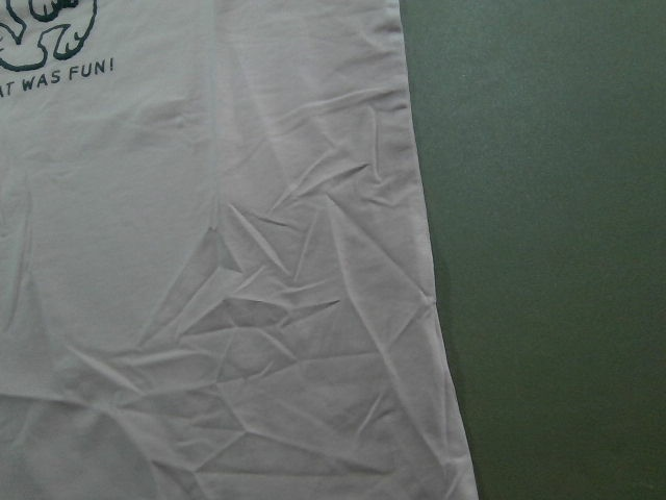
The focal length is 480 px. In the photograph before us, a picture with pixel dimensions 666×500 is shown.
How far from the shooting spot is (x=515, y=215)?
0.771 ft

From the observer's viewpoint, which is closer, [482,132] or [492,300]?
[492,300]

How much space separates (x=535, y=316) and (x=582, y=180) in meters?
0.071

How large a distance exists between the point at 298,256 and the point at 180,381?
8.7cm

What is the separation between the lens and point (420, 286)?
23.4 centimetres

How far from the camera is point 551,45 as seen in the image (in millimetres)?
255

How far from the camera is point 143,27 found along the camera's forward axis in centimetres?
31.3

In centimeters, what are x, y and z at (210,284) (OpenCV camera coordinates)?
(-6.6, 1.9, 25.6)

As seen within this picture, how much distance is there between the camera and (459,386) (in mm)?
219

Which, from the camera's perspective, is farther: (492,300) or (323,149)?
(323,149)

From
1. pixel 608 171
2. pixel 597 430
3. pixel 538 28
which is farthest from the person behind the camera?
pixel 538 28

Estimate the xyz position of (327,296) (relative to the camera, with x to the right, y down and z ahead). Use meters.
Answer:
(-0.004, 0.024, 0.242)

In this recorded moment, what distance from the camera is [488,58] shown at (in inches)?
10.26

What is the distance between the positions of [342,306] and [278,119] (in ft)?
0.376

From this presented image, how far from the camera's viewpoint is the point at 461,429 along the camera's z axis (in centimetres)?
21.3

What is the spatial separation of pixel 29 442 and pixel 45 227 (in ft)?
0.395

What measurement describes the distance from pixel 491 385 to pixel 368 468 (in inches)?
2.62

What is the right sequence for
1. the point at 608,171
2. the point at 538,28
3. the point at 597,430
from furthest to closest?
1. the point at 538,28
2. the point at 608,171
3. the point at 597,430

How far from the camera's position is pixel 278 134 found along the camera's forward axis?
272 mm

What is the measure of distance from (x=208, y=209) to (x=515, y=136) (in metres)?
0.168

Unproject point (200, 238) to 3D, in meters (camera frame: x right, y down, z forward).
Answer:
(-0.074, -0.006, 0.265)

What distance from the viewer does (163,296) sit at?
0.260 meters

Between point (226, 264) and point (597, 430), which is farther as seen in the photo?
point (226, 264)
